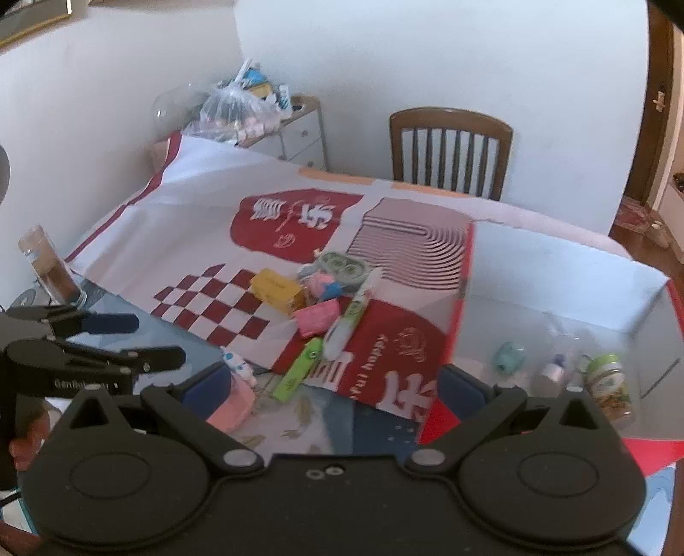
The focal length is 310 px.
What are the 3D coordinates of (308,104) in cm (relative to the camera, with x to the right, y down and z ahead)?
(-10.5, -74.8, 110.8)

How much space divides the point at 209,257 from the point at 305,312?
9.27 inches

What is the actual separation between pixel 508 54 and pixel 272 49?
917 mm

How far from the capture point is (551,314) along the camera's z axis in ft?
1.095

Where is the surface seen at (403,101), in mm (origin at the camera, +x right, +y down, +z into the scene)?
(256, -709, 1011)

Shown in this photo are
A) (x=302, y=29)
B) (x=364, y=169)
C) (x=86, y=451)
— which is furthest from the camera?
(x=364, y=169)

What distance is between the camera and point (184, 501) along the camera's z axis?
0.134 ft

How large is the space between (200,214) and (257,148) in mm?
407

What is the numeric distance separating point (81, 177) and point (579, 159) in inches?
64.85

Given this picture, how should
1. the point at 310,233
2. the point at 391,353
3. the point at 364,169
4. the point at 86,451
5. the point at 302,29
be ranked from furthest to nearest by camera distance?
the point at 364,169
the point at 302,29
the point at 310,233
the point at 391,353
the point at 86,451

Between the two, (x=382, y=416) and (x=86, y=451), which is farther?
(x=382, y=416)

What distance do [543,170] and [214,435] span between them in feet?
4.230

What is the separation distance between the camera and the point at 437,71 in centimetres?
87.5

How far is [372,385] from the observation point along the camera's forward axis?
1.002ft

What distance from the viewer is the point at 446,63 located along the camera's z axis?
33.11 inches

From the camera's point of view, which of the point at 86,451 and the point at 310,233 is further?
the point at 310,233

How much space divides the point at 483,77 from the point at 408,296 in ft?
3.131

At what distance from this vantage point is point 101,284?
1.611ft

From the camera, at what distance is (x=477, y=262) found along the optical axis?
338 millimetres

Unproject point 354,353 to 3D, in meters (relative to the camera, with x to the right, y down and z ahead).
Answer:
(0.021, 0.064, 0.331)

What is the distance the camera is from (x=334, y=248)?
471 mm

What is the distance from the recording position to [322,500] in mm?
46

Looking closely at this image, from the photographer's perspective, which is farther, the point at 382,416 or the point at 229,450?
the point at 382,416
